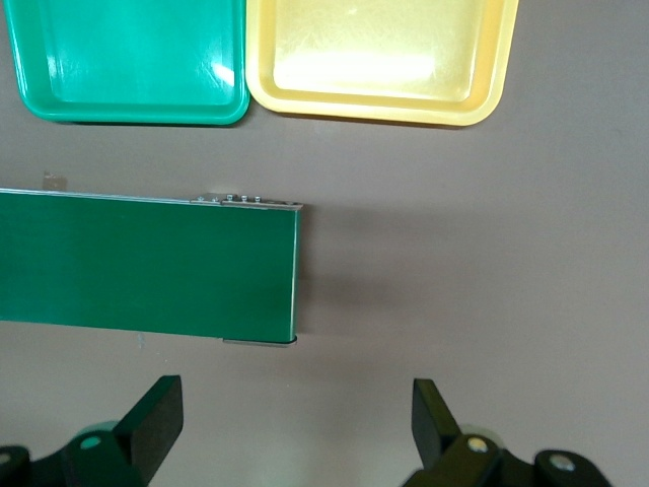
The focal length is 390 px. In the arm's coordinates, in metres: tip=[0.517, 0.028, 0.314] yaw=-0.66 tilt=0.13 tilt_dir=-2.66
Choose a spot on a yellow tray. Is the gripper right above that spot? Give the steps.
Yellow tray: at (374, 110)
Going straight down, the gripper lands at: (329, 234)
Offset right in the image ≈ 0.050 m
Offset up in the image ≈ 0.139 m
Image right, in the arm's axes = (cos(yaw), sin(yaw)) = (cos(-0.66), sin(-0.66)) = (0.790, -0.613)
Image up, in the arm's axes = (-sin(yaw), cos(yaw)) = (0.613, 0.790)
Move = offset right · image right + offset up · image up = 0.050 · (0.790, -0.613) + 0.139 · (0.613, 0.790) = (0.125, 0.079) m
New position = tip + move = (0.517, 0.028) + (0.125, 0.079) = (0.642, 0.107) m
Length of the move = √(0.125² + 0.079²) = 0.148 m
Lined up (within 0.02 m)? 0.148 ≥ 0.02, so no
